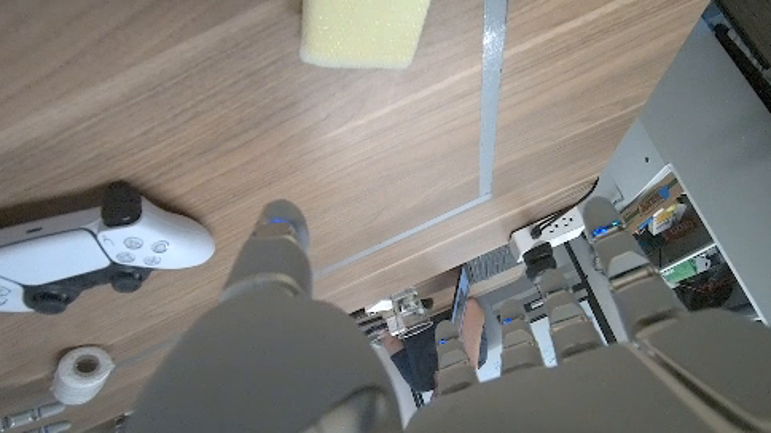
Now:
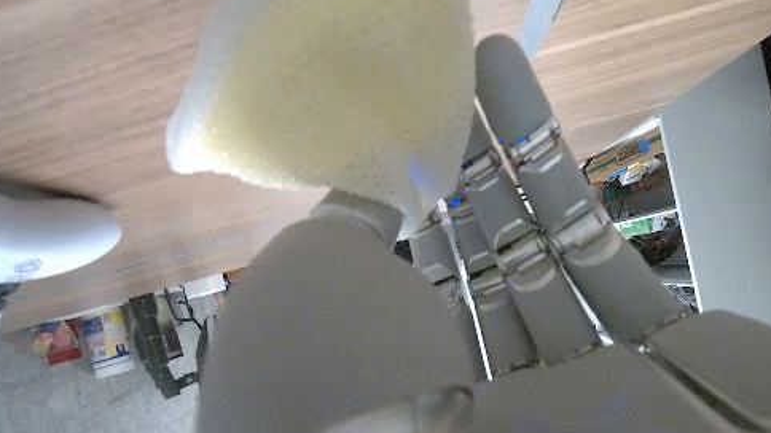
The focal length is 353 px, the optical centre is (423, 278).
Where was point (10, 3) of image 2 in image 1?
[190, 37]
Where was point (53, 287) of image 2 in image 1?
[148, 351]
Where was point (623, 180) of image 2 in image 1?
[653, 230]
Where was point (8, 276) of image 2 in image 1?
[147, 256]
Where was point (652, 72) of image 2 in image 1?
[609, 68]
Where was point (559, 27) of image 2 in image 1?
[512, 29]
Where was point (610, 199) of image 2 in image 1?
[647, 251]
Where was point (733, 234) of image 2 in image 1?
out of view
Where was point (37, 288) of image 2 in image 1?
[136, 351]
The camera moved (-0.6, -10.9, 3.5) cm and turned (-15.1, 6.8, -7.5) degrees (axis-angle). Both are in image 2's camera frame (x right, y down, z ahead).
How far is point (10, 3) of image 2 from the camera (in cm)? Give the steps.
Match in image 1: (190, 37)
Lens distortion: small, but non-square pixels can throw off triangulation
Depth ≈ 10.4 cm
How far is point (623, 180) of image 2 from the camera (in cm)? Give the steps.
Match in image 1: (653, 230)
Lens distortion: small, but non-square pixels can throw off triangulation
Depth ≈ 180.7 cm
